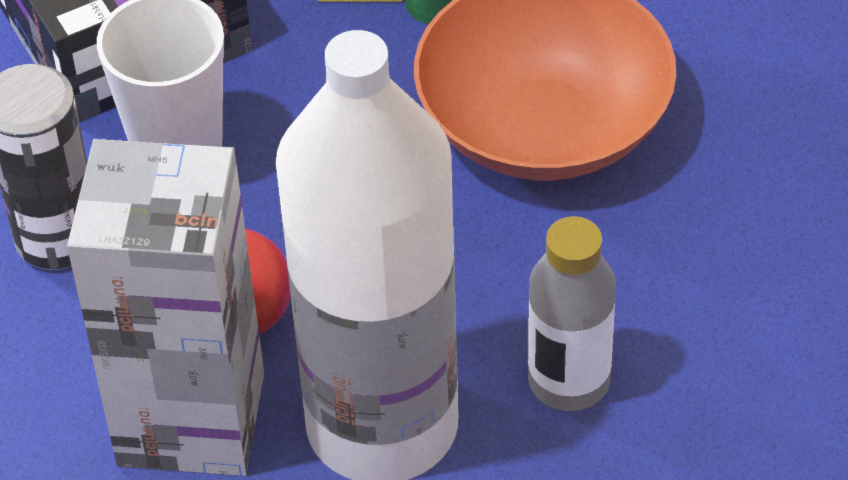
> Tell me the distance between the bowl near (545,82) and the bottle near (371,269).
0.4 metres
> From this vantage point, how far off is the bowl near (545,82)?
1.6 metres
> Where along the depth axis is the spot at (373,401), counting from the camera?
1.3 metres
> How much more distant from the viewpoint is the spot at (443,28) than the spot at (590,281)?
0.2 metres
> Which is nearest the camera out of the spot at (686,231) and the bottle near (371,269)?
The bottle near (371,269)
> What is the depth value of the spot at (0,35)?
1.6 metres
